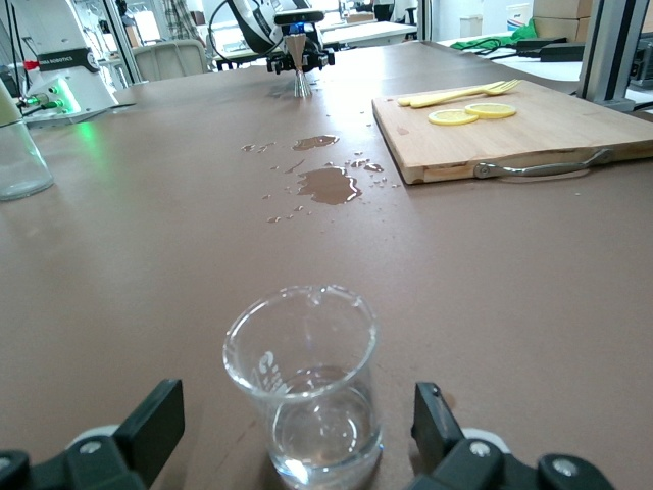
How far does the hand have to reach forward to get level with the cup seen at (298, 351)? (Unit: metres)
0.019 m
